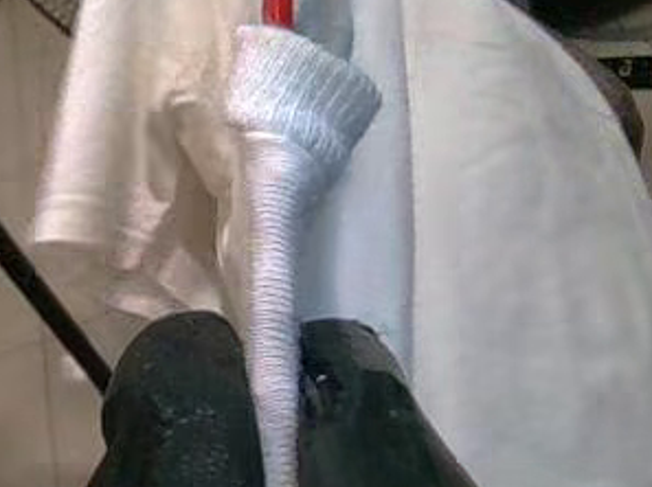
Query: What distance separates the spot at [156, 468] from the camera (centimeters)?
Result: Roughly 6.5 centimetres.
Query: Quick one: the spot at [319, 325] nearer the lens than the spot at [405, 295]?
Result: Yes.
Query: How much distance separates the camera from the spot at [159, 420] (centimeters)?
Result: It's about 6.9 centimetres away.
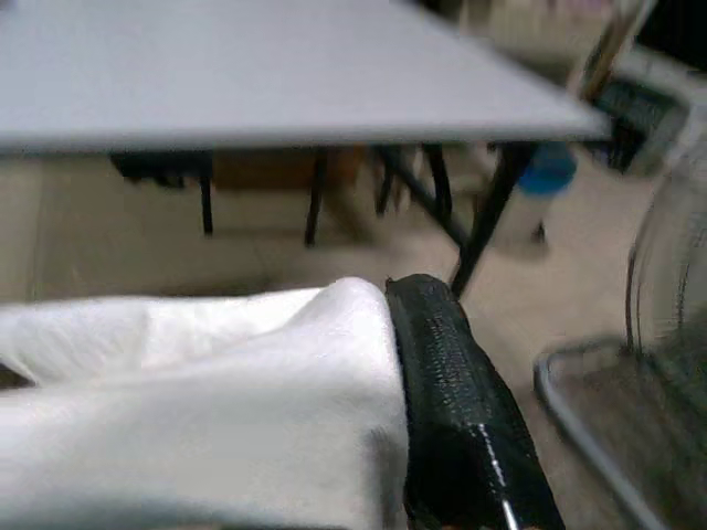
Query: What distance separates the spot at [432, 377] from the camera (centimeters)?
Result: Roughly 6.0 centimetres.
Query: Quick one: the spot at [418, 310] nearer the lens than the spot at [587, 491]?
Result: Yes.
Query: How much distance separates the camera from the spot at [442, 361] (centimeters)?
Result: It's about 6.1 centimetres away.
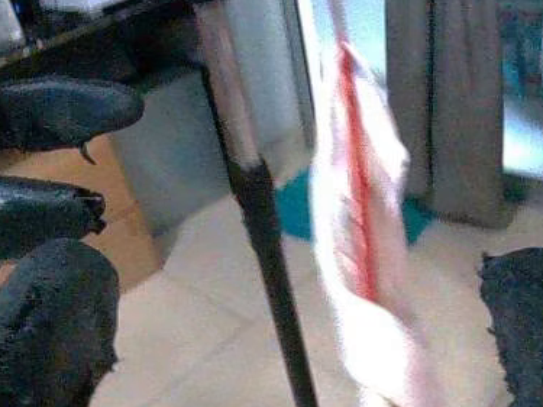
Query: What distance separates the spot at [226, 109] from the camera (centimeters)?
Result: Roughly 44.4 centimetres.
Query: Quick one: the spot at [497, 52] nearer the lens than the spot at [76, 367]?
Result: No.
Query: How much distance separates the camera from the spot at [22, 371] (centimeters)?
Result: It's about 6.6 centimetres away.
